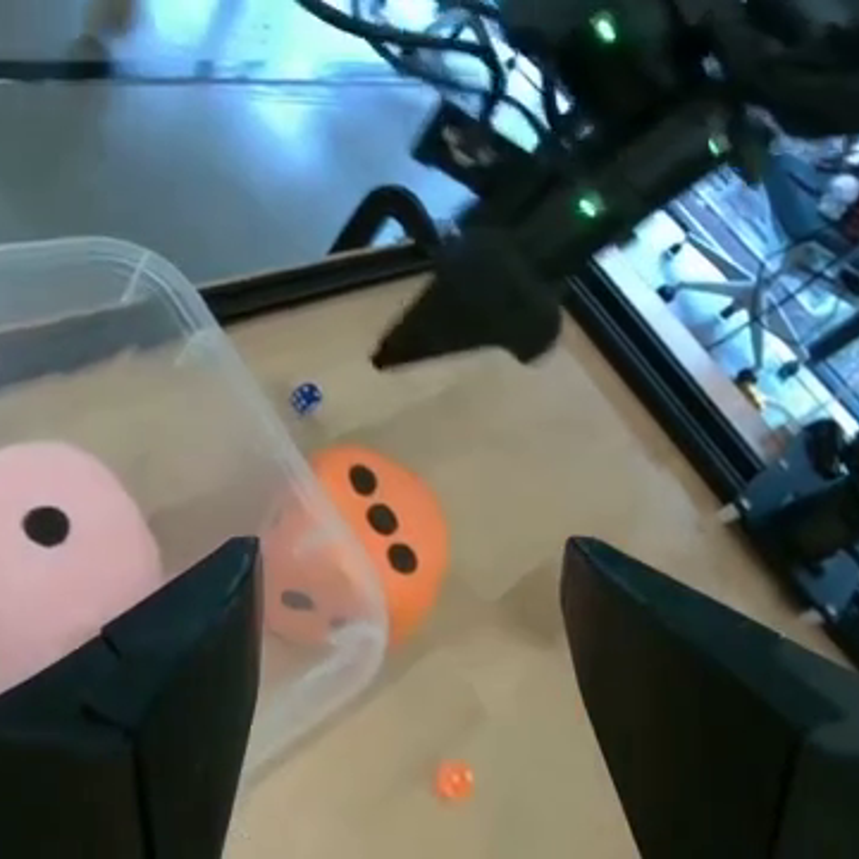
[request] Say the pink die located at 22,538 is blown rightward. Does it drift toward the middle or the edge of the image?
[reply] the middle
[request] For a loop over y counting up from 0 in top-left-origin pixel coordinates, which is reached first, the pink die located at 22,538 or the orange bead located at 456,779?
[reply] the pink die
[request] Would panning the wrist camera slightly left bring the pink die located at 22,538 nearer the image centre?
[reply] yes
